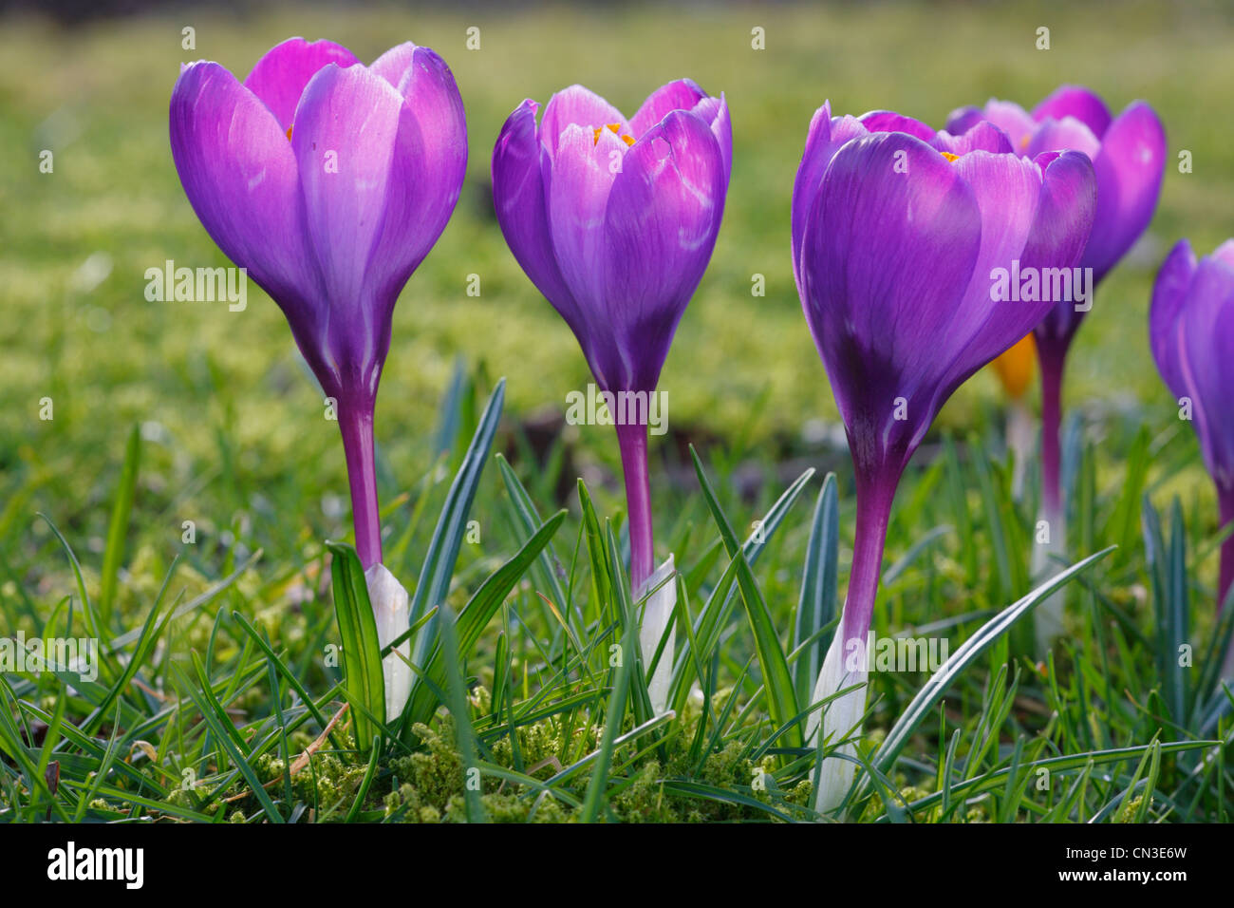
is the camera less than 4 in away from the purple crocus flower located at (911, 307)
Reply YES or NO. NO
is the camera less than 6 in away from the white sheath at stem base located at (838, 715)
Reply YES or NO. NO
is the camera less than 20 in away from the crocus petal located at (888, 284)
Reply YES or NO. YES
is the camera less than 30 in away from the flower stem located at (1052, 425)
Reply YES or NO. YES
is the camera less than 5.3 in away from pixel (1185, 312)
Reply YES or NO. NO
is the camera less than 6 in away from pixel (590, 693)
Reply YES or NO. NO
